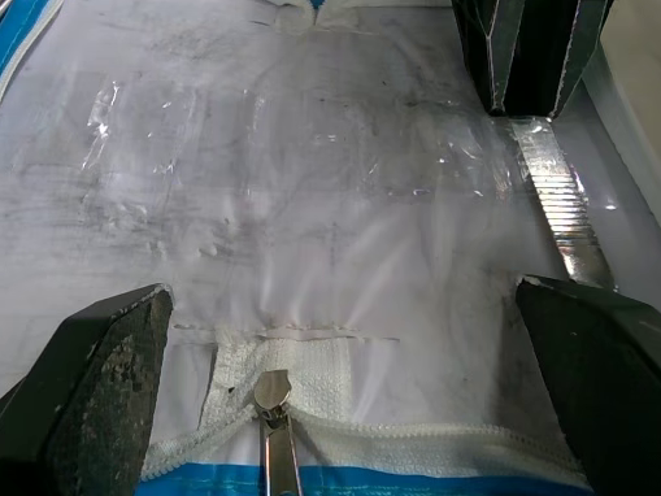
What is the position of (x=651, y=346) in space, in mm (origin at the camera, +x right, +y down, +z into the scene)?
(41, 12, 68)

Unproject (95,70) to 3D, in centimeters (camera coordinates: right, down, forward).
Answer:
(-7.2, -5.4, 15.1)

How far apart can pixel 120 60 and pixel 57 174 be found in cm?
5.0

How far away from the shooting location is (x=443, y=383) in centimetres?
9.3

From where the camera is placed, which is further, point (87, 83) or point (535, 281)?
point (87, 83)

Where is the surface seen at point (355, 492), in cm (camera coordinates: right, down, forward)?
(0.4, 3.9, 8.3)

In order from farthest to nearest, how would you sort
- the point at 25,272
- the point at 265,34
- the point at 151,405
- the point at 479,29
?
the point at 265,34 > the point at 479,29 > the point at 25,272 > the point at 151,405

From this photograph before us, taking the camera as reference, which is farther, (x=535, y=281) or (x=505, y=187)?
(x=505, y=187)

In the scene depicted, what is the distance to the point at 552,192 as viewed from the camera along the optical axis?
124mm

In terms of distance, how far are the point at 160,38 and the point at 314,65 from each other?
0.053 m

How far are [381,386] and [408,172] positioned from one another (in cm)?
5.5

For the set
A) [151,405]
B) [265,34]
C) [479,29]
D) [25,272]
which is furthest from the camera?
[265,34]

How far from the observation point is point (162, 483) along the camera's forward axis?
0.083 meters

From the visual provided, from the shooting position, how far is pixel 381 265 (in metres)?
0.109

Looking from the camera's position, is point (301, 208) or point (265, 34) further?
point (265, 34)

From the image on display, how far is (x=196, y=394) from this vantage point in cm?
9.2

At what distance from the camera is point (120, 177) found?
12.4cm

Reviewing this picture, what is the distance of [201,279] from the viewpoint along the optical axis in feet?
0.351

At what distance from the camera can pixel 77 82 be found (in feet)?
0.483

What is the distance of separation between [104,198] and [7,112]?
4.9 centimetres

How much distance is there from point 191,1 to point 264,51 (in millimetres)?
48

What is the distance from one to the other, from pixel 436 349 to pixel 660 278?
0.051 m

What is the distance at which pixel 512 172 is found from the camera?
12.7 centimetres
